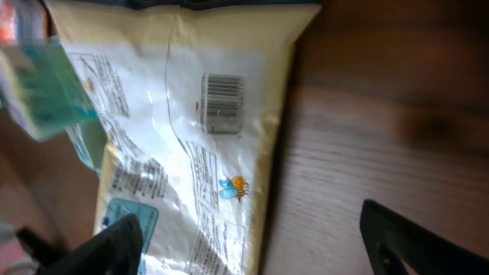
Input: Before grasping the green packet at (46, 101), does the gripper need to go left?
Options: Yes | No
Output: Yes
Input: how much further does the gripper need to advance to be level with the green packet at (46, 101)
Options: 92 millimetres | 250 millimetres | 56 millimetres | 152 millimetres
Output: 56 millimetres
